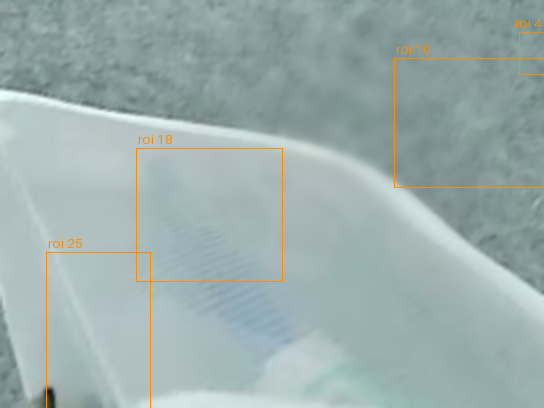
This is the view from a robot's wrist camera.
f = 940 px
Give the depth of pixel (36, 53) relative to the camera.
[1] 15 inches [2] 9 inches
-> 1
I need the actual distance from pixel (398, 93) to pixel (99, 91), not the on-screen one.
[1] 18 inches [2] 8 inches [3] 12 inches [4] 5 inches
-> 4
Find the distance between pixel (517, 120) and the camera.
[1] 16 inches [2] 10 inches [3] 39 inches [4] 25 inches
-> 1
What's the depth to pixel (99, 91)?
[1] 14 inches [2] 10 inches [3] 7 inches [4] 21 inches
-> 1
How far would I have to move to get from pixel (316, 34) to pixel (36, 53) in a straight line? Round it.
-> 5 inches
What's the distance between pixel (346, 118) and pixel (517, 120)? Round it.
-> 3 inches
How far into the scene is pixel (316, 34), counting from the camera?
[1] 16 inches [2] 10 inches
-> 1
